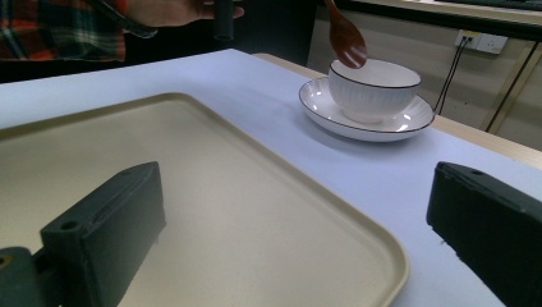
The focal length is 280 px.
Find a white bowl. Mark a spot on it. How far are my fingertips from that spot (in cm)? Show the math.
Where the fingertips would meet: at (292, 174), depth ≈ 11.2 cm
White bowl: at (373, 90), depth ≈ 31.4 cm
Forward = object depth - fingertip depth = 31.4 - 11.2 = 20.2 cm
Right of the fingertips ≈ 10.9 cm
Down from the fingertips ≈ -8.1 cm
Total distance = sqrt(forward^2 + right^2 + down^2) = sqrt(20.2^2 + 10.9^2 + (-8.1)^2) = 24.3 cm
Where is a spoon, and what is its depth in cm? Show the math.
Pixel: (347, 41)
Opposite edges: (330, 38), (357, 29)
Span in the image = sqrt((357 - 330)^2 + (38 - 29)^2) = 28 px
Physical span ≈ 3.3 cm
Distance from the camera = focal length * physical span / span in the image = 280 * 3.3 / 28 = 33.0 cm
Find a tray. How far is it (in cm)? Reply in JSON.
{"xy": [266, 243], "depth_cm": 21.3}
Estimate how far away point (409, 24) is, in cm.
130.1
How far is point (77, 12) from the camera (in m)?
0.284
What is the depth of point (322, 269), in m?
0.197
